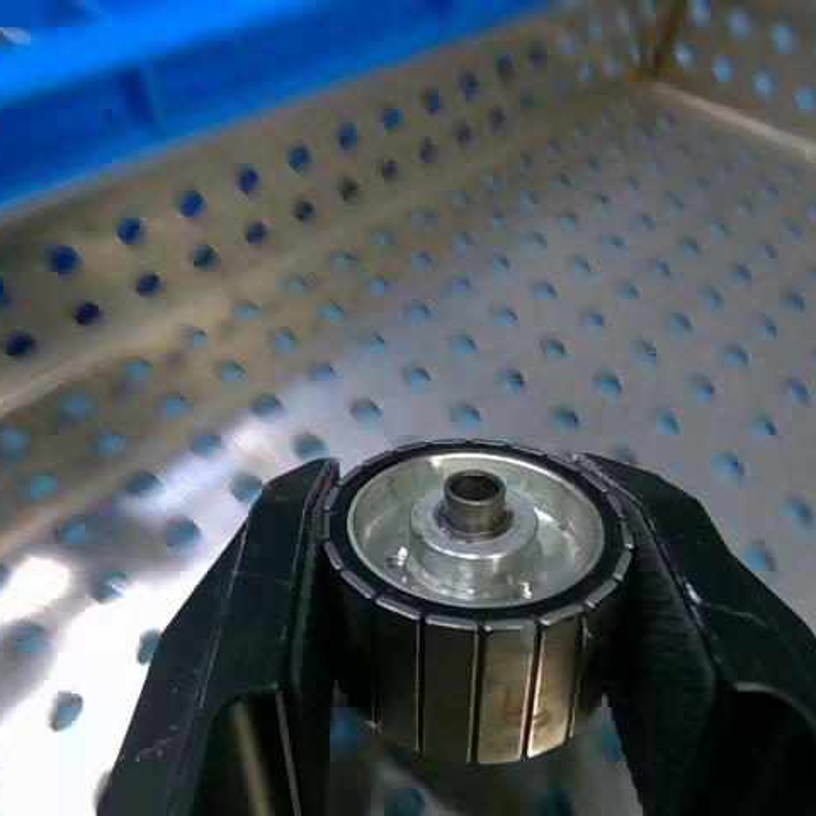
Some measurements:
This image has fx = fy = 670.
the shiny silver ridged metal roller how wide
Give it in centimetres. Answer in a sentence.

The width across the shiny silver ridged metal roller works out to 2.8 cm.

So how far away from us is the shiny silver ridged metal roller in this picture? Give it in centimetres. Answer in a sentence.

The distance from the camera to the shiny silver ridged metal roller comes out to 7.2 cm.

